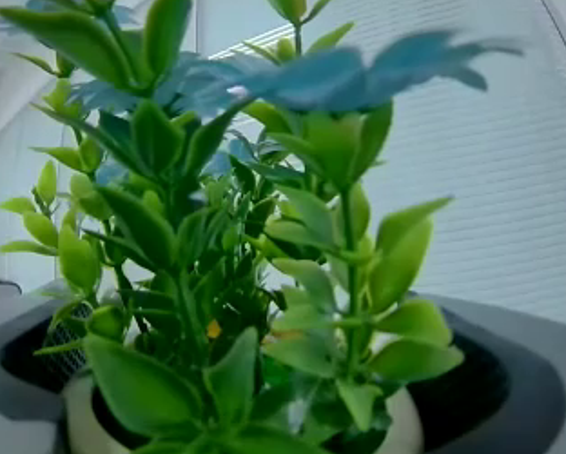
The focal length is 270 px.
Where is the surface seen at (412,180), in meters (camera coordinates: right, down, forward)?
(0.290, -0.092, 0.587)

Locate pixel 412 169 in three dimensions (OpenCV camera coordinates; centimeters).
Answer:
(29.2, -11.6, 58.5)

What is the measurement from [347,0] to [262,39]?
28.2 cm

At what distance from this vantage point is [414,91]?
56.2cm

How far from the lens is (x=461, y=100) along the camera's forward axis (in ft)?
1.72

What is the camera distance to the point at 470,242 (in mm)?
550

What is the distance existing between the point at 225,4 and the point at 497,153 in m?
0.95

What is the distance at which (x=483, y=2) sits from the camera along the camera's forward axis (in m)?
0.46

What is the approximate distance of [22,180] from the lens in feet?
4.96

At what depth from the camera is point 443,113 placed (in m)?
0.54

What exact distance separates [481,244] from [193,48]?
41.36 inches

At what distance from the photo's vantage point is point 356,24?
1.942ft

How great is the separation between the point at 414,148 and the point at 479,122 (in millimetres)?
158

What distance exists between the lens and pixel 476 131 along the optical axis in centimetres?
52.2

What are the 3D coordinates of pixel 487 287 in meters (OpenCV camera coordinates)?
(0.432, 0.148, 0.542)

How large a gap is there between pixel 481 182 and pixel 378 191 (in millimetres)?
227

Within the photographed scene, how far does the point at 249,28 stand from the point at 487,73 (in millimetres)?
693

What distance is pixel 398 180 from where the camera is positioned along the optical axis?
1.968 ft
